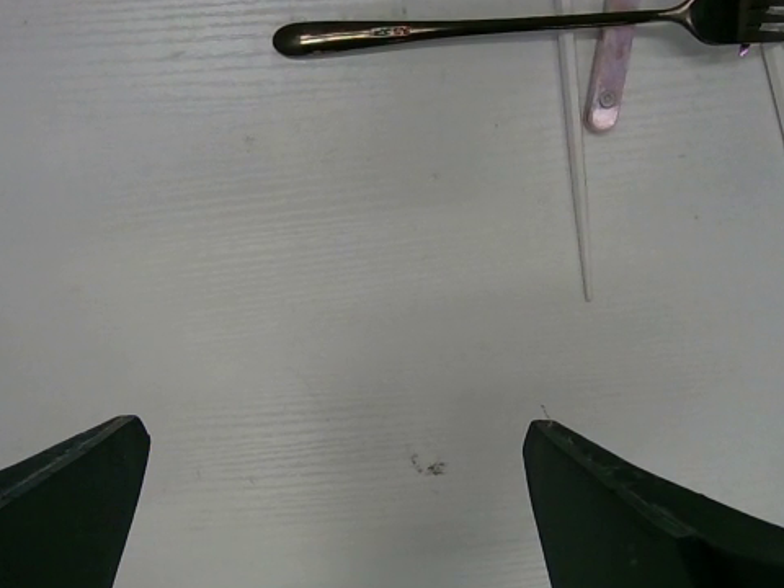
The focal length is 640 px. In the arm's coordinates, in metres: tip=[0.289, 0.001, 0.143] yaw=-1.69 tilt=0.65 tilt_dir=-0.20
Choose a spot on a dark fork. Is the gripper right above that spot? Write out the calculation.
Dark fork: pixel (543, 26)
Spot straight below the gripper: (325, 330)
Offset right in the picture ≈ 0.082 m
Offset up in the picture ≈ 0.120 m
Picture right, in the arm's axes = (cos(yaw), sin(yaw)) = (cos(-1.69), sin(-1.69)) = (-0.119, -0.993)
Picture up, in the arm's axes = (-sin(yaw), cos(yaw)) = (0.993, -0.119)
Move = offset right × picture right + offset up × picture up = 0.082 × (-0.119, -0.993) + 0.120 × (0.993, -0.119) = (0.109, -0.096) m
New position = tip + move = (0.289, 0.001) + (0.109, -0.096) = (0.398, -0.095) m
Distance to move = √(0.109² + (-0.096)²) = 0.145 m
Lined up (within 0.02 m)? 0.145 ≥ 0.02, so no
